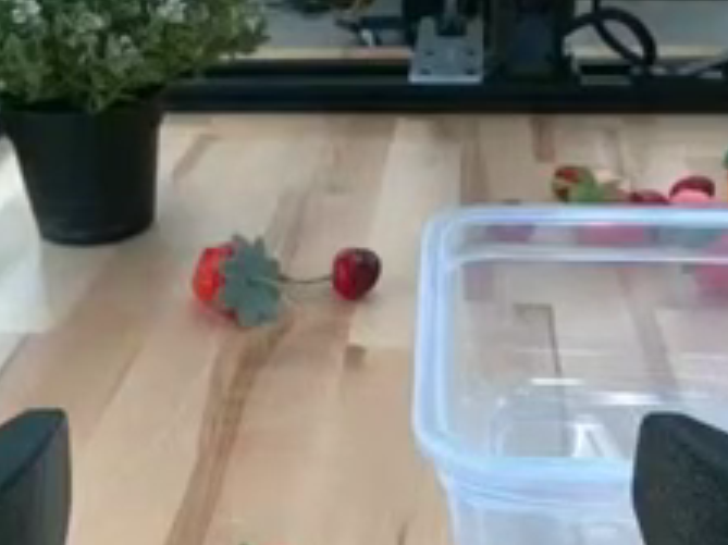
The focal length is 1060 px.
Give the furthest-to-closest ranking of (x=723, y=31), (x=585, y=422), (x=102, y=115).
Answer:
(x=723, y=31)
(x=102, y=115)
(x=585, y=422)

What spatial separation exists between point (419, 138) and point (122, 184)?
0.677 feet

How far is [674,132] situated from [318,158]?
0.705 feet

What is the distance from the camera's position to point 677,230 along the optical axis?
39.9 centimetres

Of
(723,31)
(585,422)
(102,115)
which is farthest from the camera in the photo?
(723,31)

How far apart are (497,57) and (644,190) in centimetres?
16.9

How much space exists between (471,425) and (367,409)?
0.059 meters

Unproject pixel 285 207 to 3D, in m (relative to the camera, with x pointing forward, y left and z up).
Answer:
(0.568, 0.043, 0.035)

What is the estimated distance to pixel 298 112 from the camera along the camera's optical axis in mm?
700

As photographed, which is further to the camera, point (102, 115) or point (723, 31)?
point (723, 31)

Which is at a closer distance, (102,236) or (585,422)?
(585,422)

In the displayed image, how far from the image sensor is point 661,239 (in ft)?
1.318

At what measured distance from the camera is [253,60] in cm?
75.1

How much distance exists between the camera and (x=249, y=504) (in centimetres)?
35.7

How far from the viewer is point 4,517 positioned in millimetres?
82

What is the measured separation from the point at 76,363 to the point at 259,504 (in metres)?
0.121

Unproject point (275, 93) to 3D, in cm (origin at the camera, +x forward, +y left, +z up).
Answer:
(70.8, 6.1, 12.1)

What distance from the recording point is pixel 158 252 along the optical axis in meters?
0.522

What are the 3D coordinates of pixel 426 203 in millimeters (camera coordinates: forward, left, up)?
(571, -31, 37)

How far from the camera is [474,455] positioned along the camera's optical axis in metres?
0.268

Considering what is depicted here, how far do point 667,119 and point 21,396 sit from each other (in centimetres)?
44.2

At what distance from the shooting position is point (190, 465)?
37.7 centimetres

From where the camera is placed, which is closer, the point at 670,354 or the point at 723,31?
the point at 670,354
